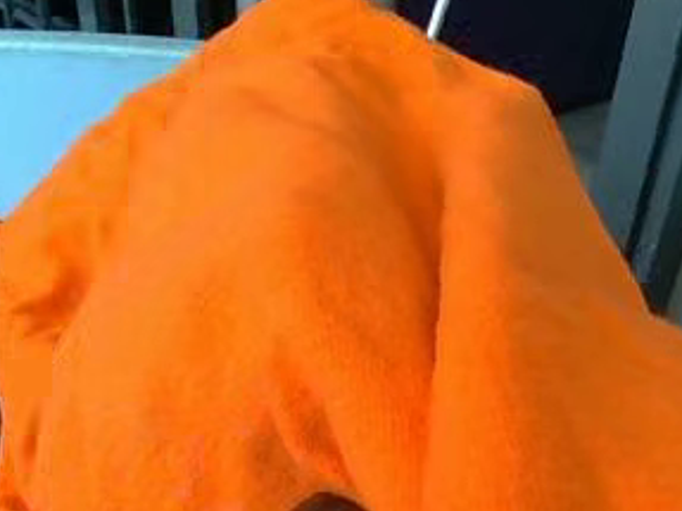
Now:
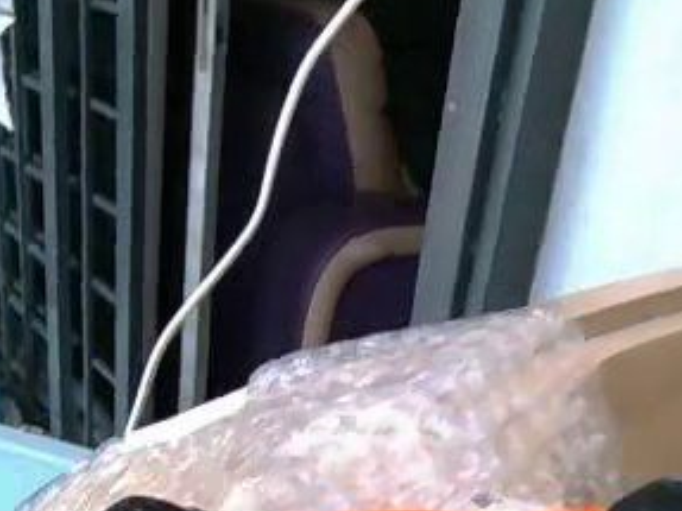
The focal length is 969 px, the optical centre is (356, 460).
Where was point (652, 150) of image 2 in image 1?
out of view
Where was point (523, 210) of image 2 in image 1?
out of view
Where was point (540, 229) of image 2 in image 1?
out of view
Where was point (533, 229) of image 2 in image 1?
out of view
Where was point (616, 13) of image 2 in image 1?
out of view
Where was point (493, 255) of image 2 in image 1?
out of view
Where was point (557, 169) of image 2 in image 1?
out of view
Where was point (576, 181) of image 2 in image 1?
out of view
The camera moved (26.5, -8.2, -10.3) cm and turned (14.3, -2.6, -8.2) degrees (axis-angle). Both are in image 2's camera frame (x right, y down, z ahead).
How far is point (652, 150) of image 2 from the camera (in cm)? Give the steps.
In image 1: out of view, so can't triangulate
Depth ~ 69.2 cm
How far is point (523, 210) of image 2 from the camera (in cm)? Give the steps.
In image 1: out of view, so can't triangulate
Depth ~ 77.5 cm
